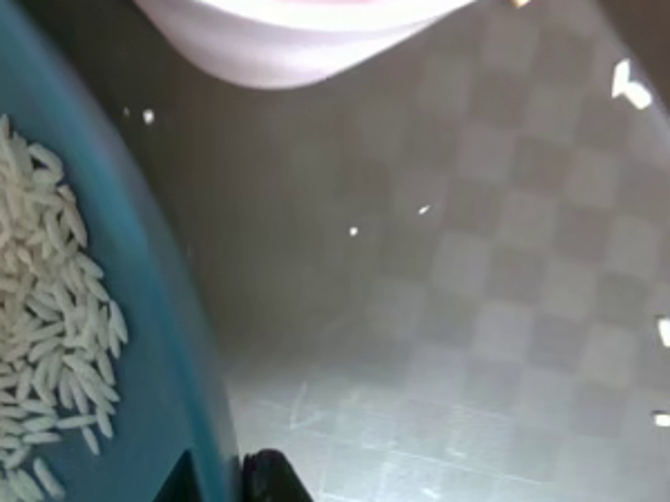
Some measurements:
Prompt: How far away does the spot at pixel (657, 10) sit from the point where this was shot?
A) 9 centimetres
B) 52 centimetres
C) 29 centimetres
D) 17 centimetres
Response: D) 17 centimetres

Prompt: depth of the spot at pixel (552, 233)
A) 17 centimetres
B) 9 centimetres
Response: A) 17 centimetres

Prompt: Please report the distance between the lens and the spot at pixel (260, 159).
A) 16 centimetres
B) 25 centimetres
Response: A) 16 centimetres

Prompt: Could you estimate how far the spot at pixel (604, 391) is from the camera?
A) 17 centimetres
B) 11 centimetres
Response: A) 17 centimetres

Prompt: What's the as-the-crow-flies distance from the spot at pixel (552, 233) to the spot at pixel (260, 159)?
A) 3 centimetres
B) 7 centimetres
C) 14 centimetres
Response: B) 7 centimetres

